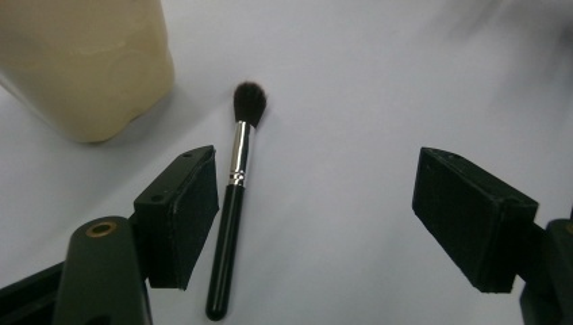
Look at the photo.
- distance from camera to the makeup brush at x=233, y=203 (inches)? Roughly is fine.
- 7 inches
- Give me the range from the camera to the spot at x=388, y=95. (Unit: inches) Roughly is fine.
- 10 inches
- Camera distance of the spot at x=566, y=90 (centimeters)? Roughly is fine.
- 29 centimeters
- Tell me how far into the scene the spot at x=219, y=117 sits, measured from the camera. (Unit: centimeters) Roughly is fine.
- 22 centimeters
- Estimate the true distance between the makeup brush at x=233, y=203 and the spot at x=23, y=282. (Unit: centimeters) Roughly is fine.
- 12 centimeters
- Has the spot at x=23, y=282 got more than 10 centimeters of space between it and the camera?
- no
